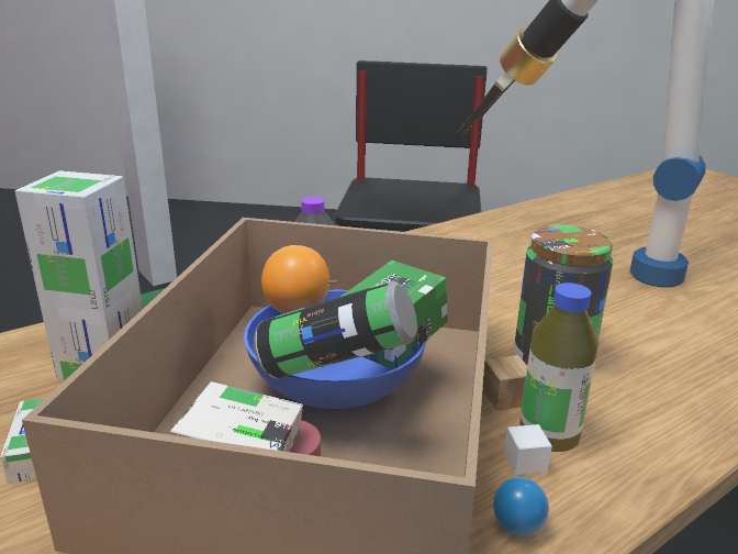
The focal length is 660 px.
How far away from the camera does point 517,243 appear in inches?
41.56

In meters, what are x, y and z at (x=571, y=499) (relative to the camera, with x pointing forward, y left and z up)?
(0.546, -0.170, -0.186)

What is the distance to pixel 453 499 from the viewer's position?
1.307ft

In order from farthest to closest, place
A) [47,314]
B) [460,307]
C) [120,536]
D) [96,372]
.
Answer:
[460,307] > [47,314] > [96,372] > [120,536]

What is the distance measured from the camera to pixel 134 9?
213.5 cm

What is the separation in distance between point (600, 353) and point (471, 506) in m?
0.417

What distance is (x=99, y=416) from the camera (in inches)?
20.53

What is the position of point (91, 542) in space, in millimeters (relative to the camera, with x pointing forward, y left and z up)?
(481, 201, -192)

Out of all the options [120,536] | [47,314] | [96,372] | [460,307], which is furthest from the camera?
[460,307]

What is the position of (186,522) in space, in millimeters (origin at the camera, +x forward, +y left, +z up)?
(453, 125, -168)

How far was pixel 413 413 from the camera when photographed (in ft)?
2.112

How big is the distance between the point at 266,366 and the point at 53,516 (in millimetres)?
188

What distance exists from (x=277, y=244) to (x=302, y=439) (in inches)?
12.14

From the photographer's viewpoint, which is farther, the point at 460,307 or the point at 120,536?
the point at 460,307

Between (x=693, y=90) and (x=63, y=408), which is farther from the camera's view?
(x=693, y=90)

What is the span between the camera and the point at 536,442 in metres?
0.566

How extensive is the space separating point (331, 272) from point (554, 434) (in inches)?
13.05

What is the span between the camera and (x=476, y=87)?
2101 millimetres

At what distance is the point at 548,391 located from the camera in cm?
57.7

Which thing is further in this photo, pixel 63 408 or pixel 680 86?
pixel 680 86

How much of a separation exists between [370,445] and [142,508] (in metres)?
0.214

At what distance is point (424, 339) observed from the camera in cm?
64.3

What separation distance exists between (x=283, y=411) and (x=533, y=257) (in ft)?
1.020
